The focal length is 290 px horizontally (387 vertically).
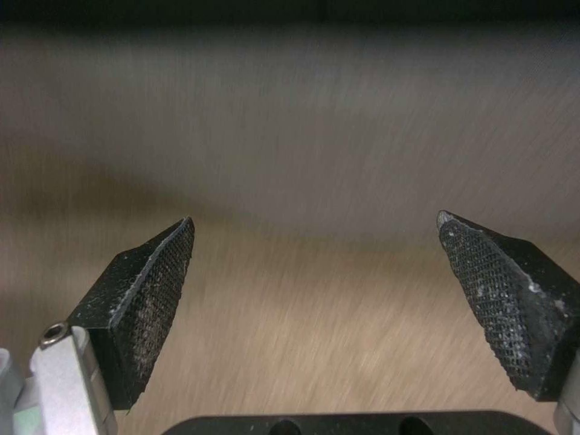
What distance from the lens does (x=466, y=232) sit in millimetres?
102

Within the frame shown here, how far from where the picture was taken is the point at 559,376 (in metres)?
0.071

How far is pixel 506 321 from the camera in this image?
0.272 feet

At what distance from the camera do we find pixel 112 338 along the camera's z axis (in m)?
0.071

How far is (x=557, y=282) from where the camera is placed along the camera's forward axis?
0.245 ft

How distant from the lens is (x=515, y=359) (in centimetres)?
8.1

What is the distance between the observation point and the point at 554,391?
0.074 meters

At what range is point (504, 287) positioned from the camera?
0.083 metres

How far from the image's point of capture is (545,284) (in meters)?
0.074
